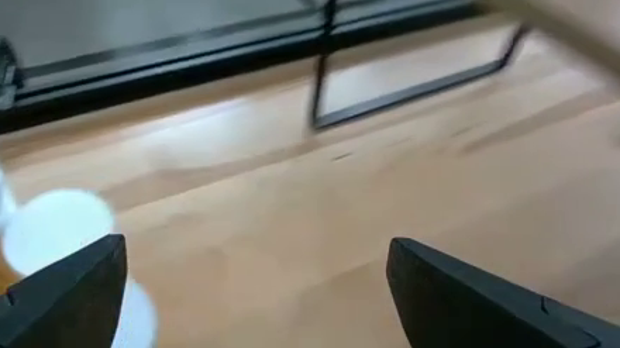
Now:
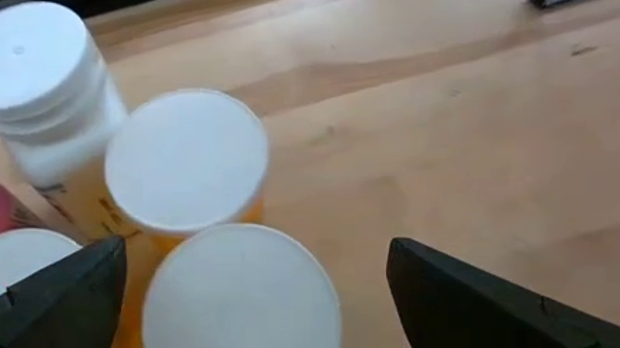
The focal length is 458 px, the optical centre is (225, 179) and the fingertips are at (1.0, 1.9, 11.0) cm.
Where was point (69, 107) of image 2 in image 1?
out of view
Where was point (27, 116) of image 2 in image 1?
out of view
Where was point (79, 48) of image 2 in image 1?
out of view
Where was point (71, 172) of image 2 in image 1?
out of view
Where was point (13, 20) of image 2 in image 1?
out of view
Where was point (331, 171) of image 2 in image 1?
[176, 245]
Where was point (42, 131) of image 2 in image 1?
out of view
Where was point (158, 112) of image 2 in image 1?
[42, 205]
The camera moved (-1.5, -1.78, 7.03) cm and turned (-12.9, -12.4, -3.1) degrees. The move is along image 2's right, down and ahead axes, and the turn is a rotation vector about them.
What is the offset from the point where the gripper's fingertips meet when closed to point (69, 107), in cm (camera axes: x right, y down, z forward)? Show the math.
Match in image 1: out of view, so can't triangulate
Depth by eye ≈ 12.2 cm
Right of the camera = (x - centre x) × depth / focal length = (69 - 225) × 12.2 / 458 = -4.2 cm
Down from the camera = (y - centre y) × depth / focal length = (107 - 179) × 12.2 / 458 = -1.9 cm
Offset = (right, down, depth) - fingertips = (-4.2, -1.9, 12.2) - (1.0, 1.9, 11.0) = (-5.2, -3.8, 1.2) cm
Between the fingers? no
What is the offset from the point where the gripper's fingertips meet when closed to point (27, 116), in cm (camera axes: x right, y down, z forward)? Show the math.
Match in image 1: out of view, so can't triangulate
Depth by eye ≈ 11.6 cm
Right of the camera = (x - centre x) × depth / focal length = (27 - 225) × 11.6 / 458 = -5.0 cm
Down from the camera = (y - centre y) × depth / focal length = (116 - 179) × 11.6 / 458 = -1.6 cm
Offset = (right, down, depth) - fingertips = (-5.0, -1.6, 11.6) - (1.0, 1.9, 11.0) = (-6.0, -3.5, 0.6) cm
Between the fingers? no
